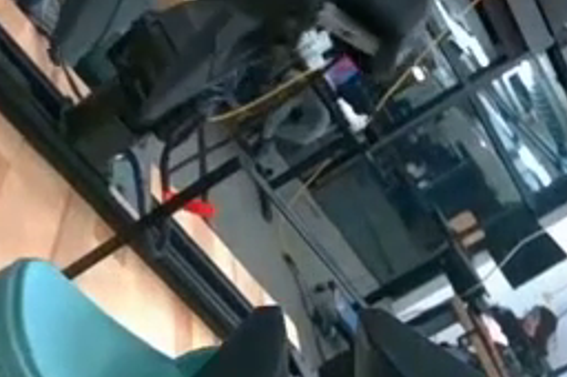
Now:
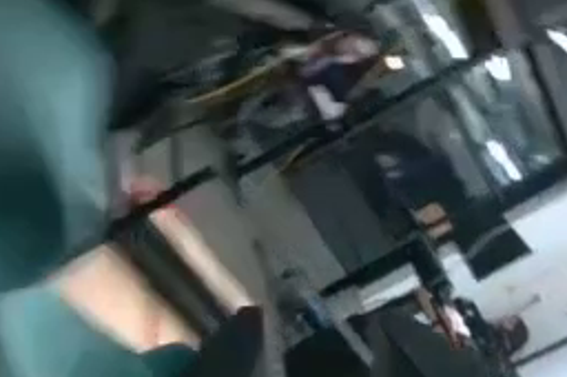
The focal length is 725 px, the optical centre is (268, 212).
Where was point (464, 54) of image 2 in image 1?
[489, 60]
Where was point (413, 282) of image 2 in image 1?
[447, 292]
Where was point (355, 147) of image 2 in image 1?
[383, 158]
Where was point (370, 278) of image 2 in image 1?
[404, 289]
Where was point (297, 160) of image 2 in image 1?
[325, 174]
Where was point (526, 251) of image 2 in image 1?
[562, 257]
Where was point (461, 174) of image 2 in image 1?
[492, 181]
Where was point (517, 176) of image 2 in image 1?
[549, 182]
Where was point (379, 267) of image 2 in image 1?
[413, 278]
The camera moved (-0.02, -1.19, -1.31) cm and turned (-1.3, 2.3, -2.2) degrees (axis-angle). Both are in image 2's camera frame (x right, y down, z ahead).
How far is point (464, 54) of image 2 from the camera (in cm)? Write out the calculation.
Match in image 1: (489, 60)
Lens distortion: small
Without the rotation = (489, 60) rotated by (1.3, -2.3, 2.2) degrees = (464, 53)
Shift in y = 53 - 54 = -1 px, too small to triangulate
Depth by eye ≈ 485.2 cm
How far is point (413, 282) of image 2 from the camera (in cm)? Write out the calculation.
Match in image 1: (447, 292)
Lens distortion: small
Without the rotation = (447, 292) rotated by (1.3, -2.3, 2.2) degrees = (413, 281)
Shift in y = 281 - 282 = -1 px, too small to triangulate
Depth by eye ≈ 456.1 cm
